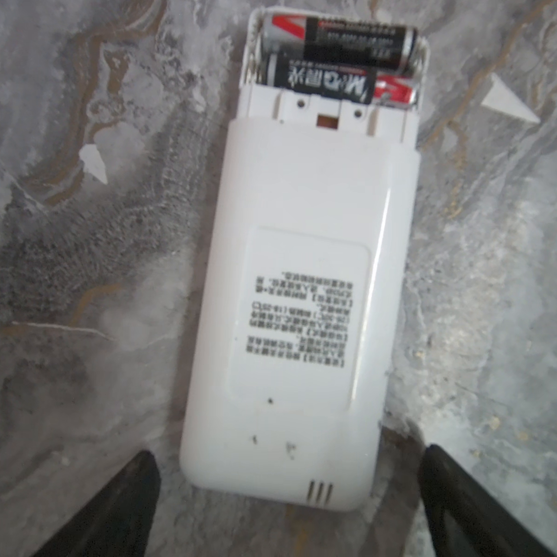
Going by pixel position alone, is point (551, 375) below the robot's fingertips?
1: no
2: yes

1

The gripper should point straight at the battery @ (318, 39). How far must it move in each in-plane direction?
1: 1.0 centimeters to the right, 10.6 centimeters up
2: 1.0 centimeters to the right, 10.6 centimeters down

1

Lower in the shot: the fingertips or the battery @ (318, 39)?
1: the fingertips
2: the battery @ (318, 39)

1

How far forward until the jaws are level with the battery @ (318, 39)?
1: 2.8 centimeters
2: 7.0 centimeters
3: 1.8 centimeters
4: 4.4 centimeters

4

